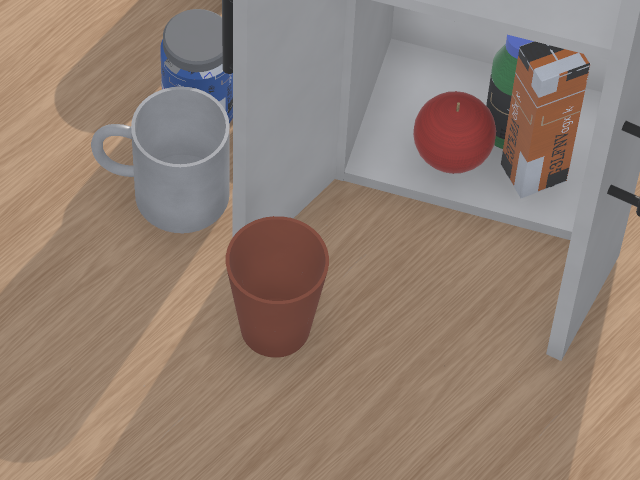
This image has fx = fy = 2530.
I need the actual distance from the box at <543, 116> to the mug at <175, 140>, not the on-screen one. Roughly is fine. -> 1 ft.
The cup at <276, 274> closer than 5 ft to the lens? Return a boolean. -> False
what is distance of the mug at <175, 140> to the camera
Roughly is fine. -> 7 ft.
Along the viewing direction, how far away is the box at <543, 116>? Roughly is fine. -> 7 ft.
From where the camera stands, is the spot at <408, 121> or the spot at <252, 50> closer? -> The spot at <252, 50>.
What is the depth value of the spot at <401, 328>? Roughly is fine. -> 7 ft.
Is the spot at <279, 223> more than 9 ft from where the picture was taken? Return a boolean. -> False
